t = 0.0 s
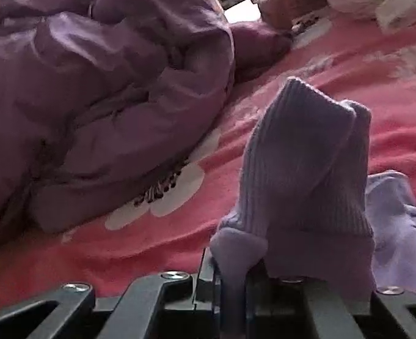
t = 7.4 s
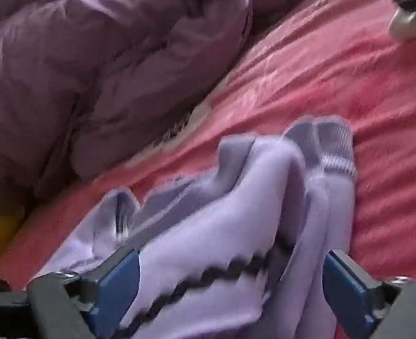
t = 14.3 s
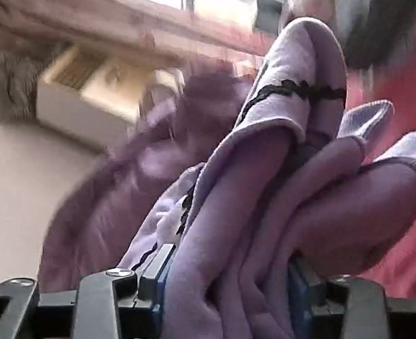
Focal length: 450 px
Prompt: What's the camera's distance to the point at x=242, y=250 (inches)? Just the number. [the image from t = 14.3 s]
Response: 4.7

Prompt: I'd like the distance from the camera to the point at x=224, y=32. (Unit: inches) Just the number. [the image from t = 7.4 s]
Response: 28.2

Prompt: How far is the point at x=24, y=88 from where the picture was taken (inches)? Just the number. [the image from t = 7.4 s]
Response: 30.4

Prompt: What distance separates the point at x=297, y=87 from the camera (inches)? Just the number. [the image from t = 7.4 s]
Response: 17.7

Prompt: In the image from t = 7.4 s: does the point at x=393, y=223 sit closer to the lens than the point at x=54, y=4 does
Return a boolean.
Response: True

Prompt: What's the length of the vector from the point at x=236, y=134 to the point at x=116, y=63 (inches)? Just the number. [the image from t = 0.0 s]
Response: 8.9

